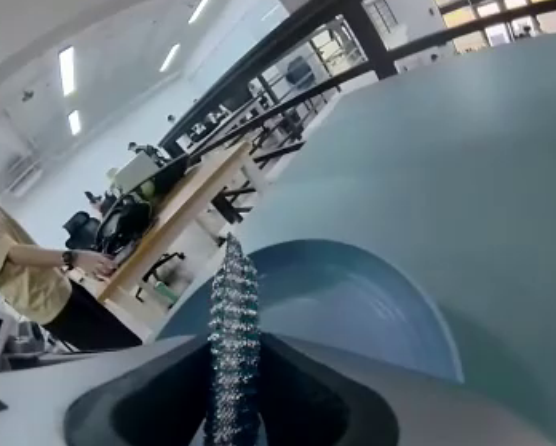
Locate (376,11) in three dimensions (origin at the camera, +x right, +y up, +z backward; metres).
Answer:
(2.596, 5.042, -4.656)

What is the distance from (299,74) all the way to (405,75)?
10.680 ft

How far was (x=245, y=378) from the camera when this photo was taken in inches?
3.17

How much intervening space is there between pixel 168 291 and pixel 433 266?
2072 mm

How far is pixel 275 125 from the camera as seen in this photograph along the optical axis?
2706mm

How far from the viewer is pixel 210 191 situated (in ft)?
2.855

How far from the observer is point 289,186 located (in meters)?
0.394

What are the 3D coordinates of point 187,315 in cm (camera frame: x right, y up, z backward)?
(-9.4, -10.0, -23.5)

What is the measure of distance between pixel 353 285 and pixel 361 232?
0.225ft

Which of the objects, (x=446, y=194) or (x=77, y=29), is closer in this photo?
(x=446, y=194)

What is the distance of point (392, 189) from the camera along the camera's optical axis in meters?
0.251

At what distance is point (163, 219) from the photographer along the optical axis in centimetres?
79.5

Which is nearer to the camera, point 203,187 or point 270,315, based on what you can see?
point 270,315

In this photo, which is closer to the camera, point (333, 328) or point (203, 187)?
point (333, 328)

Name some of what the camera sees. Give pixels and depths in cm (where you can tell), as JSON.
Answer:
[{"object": "plate", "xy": [376, 299], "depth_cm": 16.1}, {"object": "silvery mesh scrubber", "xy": [234, 338]}]

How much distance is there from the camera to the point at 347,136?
41.2 cm

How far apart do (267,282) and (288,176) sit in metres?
0.242

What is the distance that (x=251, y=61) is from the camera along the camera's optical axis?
76.4 centimetres
